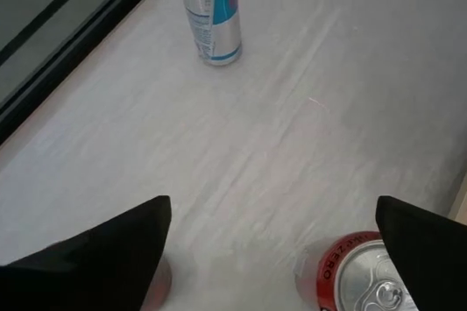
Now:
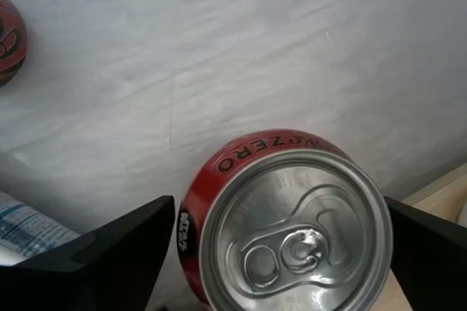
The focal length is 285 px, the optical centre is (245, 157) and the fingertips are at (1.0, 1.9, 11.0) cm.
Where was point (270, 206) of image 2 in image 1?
[359, 282]
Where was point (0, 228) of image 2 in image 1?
out of view
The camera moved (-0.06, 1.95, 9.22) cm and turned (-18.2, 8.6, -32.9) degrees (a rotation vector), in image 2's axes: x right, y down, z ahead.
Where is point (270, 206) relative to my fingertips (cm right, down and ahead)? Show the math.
Match in image 1: (359, 282)
Lens distortion: small, but the point shifts too little to triangulate reliably
Estimated depth ≈ 7.7 cm
Right of the camera = (x - centre x) * depth / focal length = (270 - 245) * 7.7 / 285 = 0.7 cm
Down from the camera = (y - centre y) * depth / focal length = (206 - 157) * 7.7 / 285 = 1.3 cm
Offset = (right, down, depth) - fingertips = (0.7, 1.3, 7.7) - (1.0, 1.9, 11.0) = (-0.3, -0.6, -3.3) cm
If I closed now, would that point be between the fingertips? maybe
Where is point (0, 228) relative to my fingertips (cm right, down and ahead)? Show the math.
Match in image 1: out of view, so can't triangulate
Estimated depth ≈ 13.4 cm
Right of the camera ≈ -11.7 cm
Down from the camera ≈ 3.4 cm
Offset = (right, down, depth) - fingertips = (-11.7, 3.4, 13.4) - (1.0, 1.9, 11.0) = (-12.7, 1.5, 2.4) cm
If I closed now, would that point be between the fingertips? no
